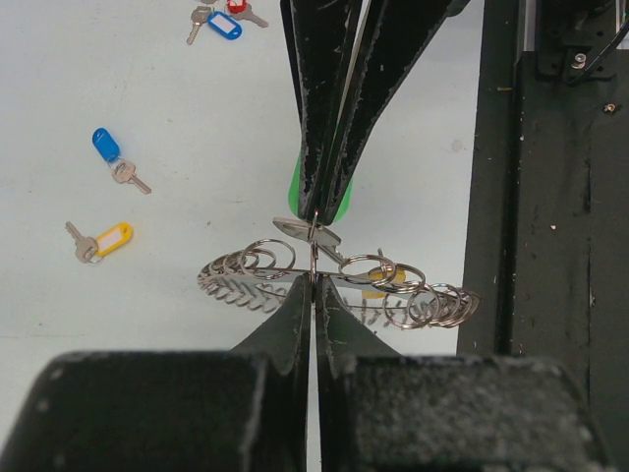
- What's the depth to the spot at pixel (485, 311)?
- About 33.7 centimetres.
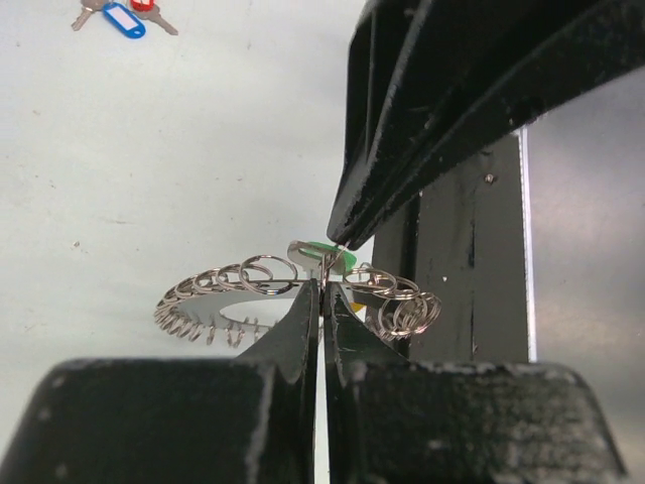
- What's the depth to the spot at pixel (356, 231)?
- About 14.3 centimetres.
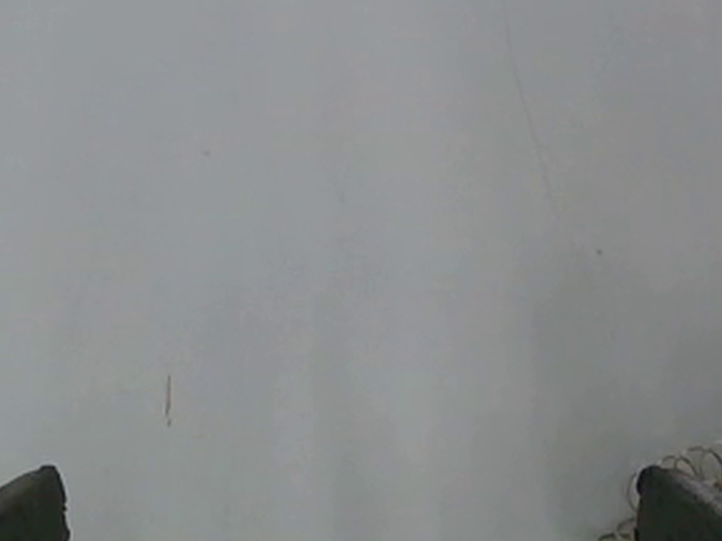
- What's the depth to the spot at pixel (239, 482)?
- About 39.7 centimetres.
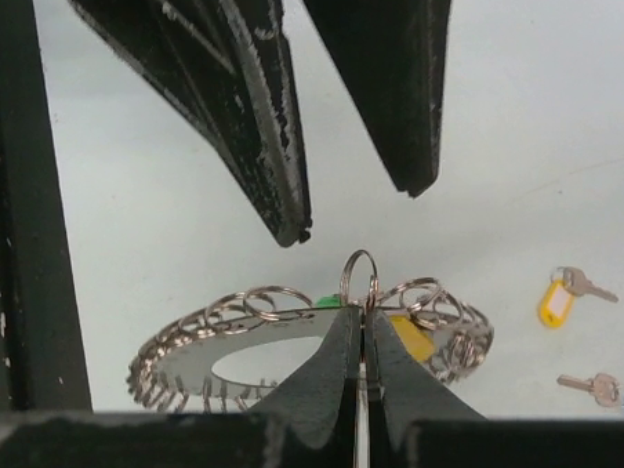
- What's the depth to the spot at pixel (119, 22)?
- About 12.8 centimetres.
